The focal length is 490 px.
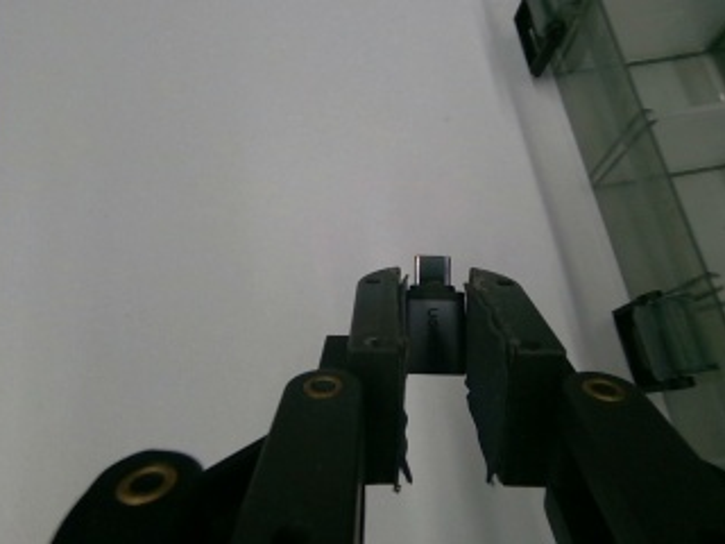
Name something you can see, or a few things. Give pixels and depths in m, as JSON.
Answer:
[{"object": "box", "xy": [721, 171], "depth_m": 0.170}, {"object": "small black adapter", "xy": [433, 318], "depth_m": 0.090}]

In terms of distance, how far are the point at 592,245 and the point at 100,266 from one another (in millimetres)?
170

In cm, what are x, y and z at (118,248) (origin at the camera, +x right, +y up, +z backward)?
(-8.5, 0.8, -17.5)

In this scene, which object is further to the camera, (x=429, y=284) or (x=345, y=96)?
(x=345, y=96)

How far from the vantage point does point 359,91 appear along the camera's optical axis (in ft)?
0.622

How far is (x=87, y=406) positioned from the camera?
160 mm

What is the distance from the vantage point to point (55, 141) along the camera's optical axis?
0.190 metres

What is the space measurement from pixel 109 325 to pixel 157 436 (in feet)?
0.134

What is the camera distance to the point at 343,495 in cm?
5.0

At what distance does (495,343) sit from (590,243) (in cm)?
10.9

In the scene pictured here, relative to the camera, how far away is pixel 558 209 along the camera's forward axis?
0.170 m

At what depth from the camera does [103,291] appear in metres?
0.171

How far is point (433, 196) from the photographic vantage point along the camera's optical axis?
0.175 metres

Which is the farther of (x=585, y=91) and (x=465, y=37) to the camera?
(x=465, y=37)

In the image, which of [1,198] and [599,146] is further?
[1,198]

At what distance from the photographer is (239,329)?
0.164 meters

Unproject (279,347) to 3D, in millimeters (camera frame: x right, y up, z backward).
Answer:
(-27, -25, -162)

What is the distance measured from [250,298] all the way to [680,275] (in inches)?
5.07
